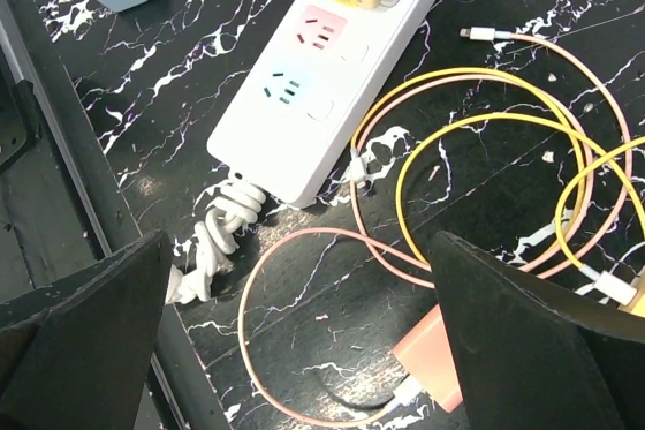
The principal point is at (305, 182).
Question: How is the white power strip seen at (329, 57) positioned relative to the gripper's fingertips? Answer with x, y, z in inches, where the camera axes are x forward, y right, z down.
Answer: (5.4, 0.7, -3.9)

